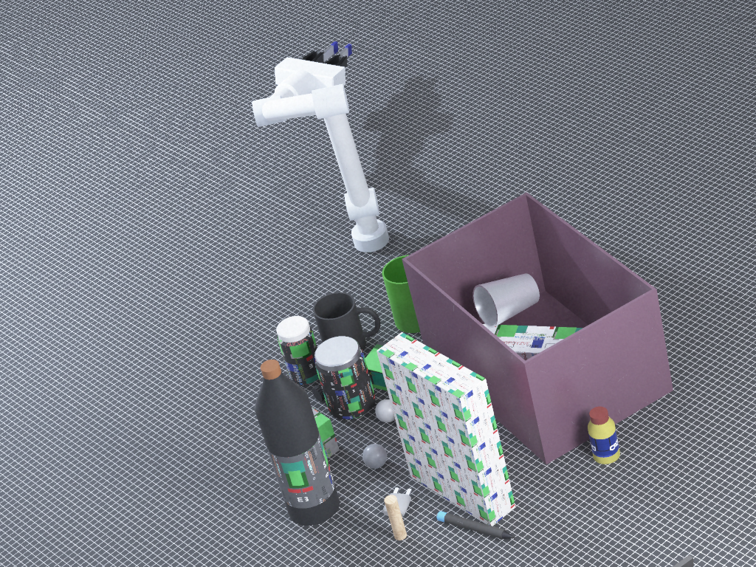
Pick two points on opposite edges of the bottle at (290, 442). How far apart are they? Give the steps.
True span ≈ 8.6 cm
Edges: (268, 450), (319, 433)
Apparent span = √((319 - 268)² + (450 - 433)²) = 54 px
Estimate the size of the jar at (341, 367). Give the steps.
True span ≈ 14.4 cm
Edges: (332, 337), (356, 417)
Apparent span = √((356 - 332)² + (417 - 337)²) = 84 px
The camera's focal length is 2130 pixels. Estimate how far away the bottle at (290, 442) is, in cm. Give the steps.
Depth = focal length · true span / apparent span = 2130 · 8.6 / 54 = 339.2 cm
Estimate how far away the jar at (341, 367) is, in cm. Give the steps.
Depth = focal length · true span / apparent span = 2130 · 14.4 / 84 = 365.1 cm
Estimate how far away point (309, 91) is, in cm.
424.7
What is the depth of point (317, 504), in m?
3.462
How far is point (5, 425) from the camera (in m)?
3.860
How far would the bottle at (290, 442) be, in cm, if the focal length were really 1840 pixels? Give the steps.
Depth = focal length · true span / apparent span = 1840 · 8.6 / 54 = 293.0 cm
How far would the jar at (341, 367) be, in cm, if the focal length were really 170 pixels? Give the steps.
Depth = focal length · true span / apparent span = 170 · 14.4 / 84 = 29.1 cm
